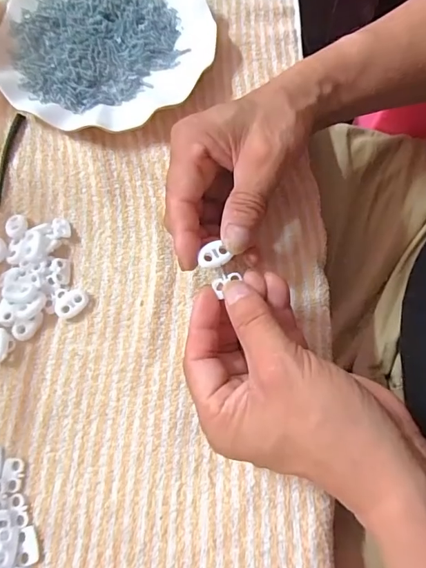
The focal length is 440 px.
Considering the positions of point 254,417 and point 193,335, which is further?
point 193,335

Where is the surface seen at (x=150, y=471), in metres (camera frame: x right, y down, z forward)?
(-0.037, 0.110, 0.273)

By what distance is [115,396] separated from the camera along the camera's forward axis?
0.29 meters

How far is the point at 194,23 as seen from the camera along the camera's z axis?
1.185ft

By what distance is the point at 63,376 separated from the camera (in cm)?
29.0

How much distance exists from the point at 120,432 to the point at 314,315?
14.4 centimetres

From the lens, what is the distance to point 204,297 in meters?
0.26

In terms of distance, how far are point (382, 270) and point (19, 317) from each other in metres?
0.29

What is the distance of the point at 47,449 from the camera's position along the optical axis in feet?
0.91

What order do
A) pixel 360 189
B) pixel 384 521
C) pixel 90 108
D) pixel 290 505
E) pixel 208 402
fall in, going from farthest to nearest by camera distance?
pixel 360 189 → pixel 90 108 → pixel 290 505 → pixel 208 402 → pixel 384 521

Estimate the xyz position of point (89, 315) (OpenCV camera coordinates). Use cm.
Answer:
(-8.4, 2.1, 30.2)

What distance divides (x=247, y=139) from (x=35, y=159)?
183 mm

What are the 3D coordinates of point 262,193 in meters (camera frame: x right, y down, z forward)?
(0.029, -0.053, 0.254)

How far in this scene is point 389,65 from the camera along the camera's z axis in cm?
29.1

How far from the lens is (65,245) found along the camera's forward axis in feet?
1.04

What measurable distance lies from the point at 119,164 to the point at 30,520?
0.24 meters

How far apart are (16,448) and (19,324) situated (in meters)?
0.07

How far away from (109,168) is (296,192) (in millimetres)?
144

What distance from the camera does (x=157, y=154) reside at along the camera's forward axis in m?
0.34

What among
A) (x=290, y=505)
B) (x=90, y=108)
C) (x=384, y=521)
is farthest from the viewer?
(x=90, y=108)

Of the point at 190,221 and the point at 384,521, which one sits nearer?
the point at 384,521

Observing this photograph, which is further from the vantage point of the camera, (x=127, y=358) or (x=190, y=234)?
(x=127, y=358)

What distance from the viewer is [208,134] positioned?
9.86 inches
